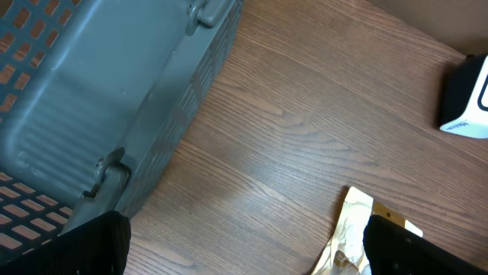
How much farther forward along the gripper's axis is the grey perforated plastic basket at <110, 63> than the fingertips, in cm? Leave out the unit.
34.2
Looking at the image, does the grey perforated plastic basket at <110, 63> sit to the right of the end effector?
nope
